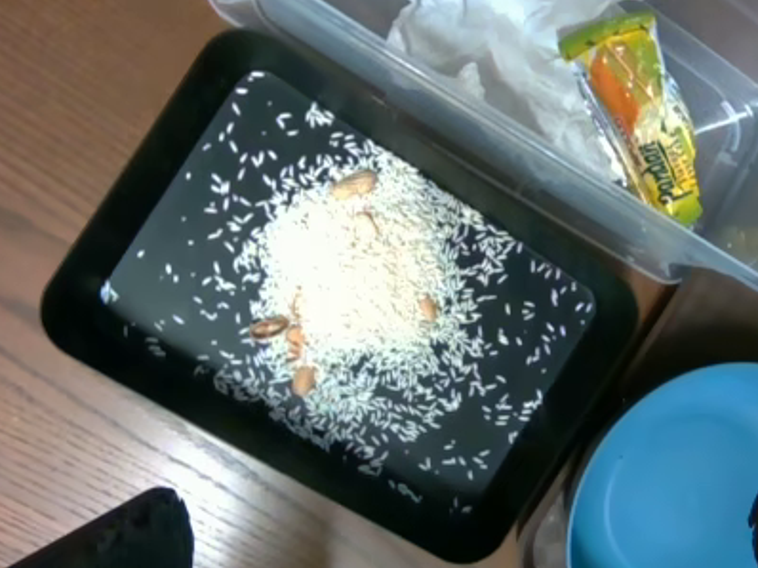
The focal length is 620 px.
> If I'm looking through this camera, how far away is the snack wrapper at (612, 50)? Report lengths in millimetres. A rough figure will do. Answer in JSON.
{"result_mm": 328}
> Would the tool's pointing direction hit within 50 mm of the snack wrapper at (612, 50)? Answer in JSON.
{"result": false}
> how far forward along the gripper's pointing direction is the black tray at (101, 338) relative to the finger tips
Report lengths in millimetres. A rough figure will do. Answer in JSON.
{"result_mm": 218}
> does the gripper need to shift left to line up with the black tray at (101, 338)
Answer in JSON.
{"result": true}
